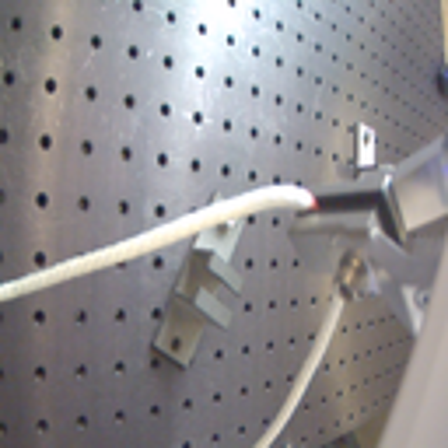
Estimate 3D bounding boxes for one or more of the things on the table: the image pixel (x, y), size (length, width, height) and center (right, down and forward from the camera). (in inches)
metal bracket: [194, 306], [3.3, 1.2, 1.1], [-0.4, 1.2, 9.1] in

